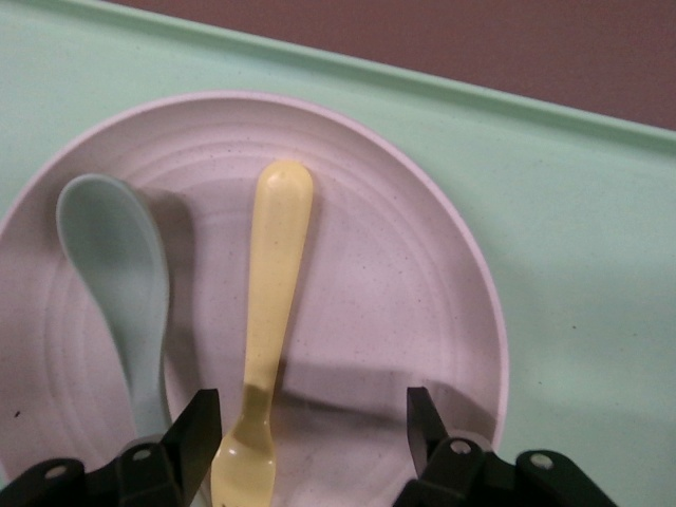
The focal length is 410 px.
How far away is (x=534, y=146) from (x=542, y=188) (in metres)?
0.02

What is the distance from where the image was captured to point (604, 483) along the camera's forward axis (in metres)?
0.16

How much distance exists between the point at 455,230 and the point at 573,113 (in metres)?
0.07

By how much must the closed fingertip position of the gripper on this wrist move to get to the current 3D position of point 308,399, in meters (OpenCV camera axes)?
(-0.002, -0.001, 0.001)

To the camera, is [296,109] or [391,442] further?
[391,442]

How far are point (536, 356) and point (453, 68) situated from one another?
0.12 metres

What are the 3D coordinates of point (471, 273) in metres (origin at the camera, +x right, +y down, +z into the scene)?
(0.045, 0.006, 0.141)

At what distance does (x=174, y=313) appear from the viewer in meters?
0.17

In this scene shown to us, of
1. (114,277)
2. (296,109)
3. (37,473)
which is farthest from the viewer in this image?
(114,277)

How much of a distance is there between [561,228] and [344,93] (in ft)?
0.32

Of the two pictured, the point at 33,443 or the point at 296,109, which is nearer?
the point at 296,109

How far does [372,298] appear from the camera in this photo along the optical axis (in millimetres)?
160

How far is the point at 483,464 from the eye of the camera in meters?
0.10

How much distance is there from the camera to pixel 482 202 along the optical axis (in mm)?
158

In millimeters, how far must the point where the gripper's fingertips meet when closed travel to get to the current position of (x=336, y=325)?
33

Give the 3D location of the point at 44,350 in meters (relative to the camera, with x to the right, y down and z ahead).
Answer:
(-0.121, 0.039, 0.165)

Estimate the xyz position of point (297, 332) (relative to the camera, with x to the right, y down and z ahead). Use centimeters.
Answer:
(-1.7, 3.1, 16.3)

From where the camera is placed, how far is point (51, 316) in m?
0.17

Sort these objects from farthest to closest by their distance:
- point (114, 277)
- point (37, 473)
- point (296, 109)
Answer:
1. point (114, 277)
2. point (296, 109)
3. point (37, 473)

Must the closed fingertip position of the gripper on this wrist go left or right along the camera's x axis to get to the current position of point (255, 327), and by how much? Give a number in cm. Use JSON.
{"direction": "left", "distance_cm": 2.2}

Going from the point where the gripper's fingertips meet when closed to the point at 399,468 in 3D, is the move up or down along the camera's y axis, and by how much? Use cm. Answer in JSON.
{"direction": "down", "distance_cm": 2.6}

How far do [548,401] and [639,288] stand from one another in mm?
55

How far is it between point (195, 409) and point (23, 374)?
8.2cm

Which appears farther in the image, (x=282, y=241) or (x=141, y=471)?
(x=282, y=241)

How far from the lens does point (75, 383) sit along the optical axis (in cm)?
16.9

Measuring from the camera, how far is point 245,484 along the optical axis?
161mm

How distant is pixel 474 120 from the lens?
0.16 metres
